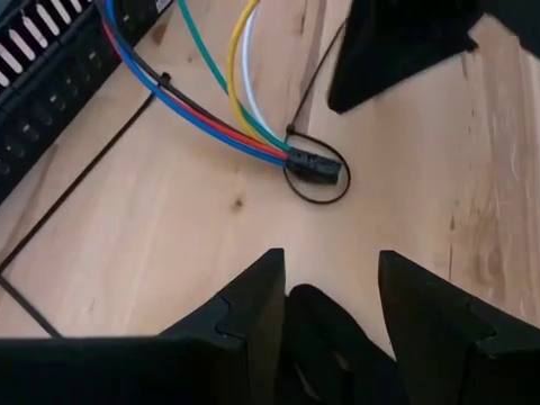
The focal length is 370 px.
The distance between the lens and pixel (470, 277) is 21 cm.
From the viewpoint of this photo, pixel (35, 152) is 26 cm away.
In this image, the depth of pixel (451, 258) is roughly 22 cm.
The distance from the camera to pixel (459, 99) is 27 cm.
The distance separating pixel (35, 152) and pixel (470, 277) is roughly 30 cm.
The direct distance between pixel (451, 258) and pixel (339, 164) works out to 9 cm.
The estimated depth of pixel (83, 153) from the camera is 27 cm.
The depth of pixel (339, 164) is 24 cm.
